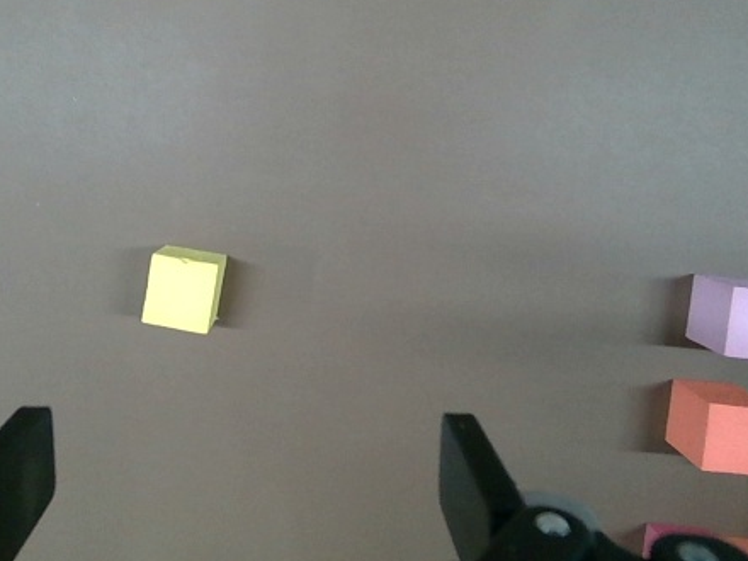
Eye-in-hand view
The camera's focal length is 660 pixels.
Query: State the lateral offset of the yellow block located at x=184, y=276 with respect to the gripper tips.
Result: 8.2 cm left
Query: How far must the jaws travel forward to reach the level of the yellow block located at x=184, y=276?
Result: 40.9 cm
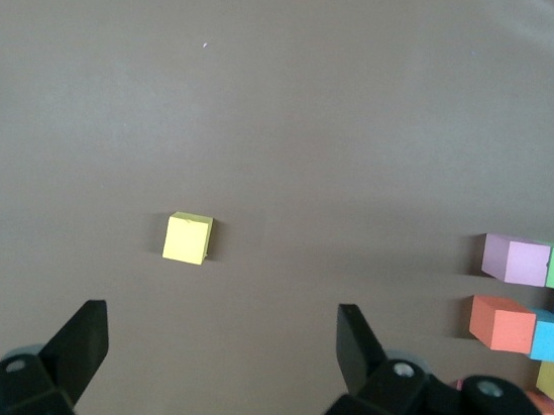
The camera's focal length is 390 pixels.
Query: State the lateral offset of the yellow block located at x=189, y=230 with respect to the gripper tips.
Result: 7.7 cm left
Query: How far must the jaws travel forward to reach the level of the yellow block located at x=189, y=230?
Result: 41.4 cm
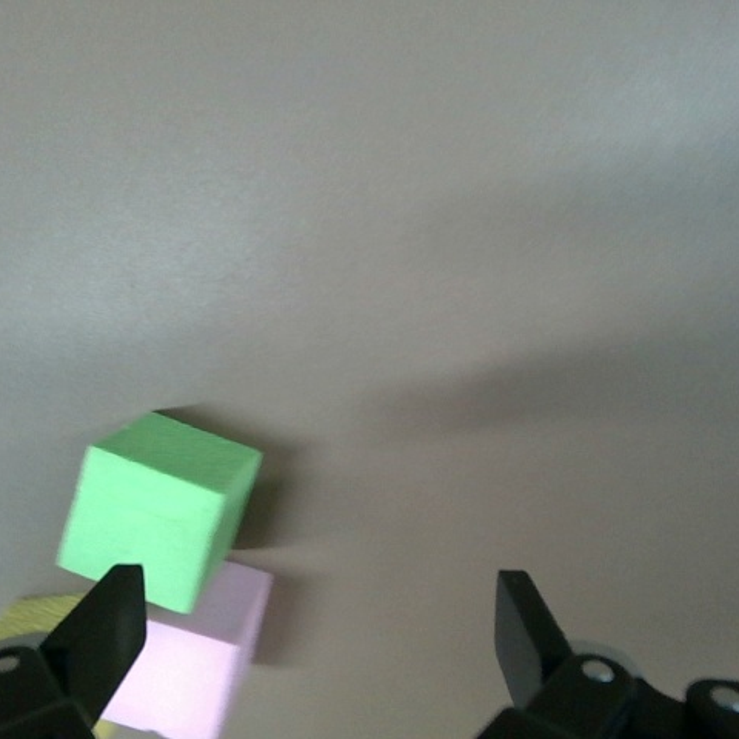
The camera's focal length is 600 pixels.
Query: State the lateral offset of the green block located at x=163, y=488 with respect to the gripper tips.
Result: 7.0 cm left
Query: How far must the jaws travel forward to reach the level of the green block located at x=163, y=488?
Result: 8.1 cm
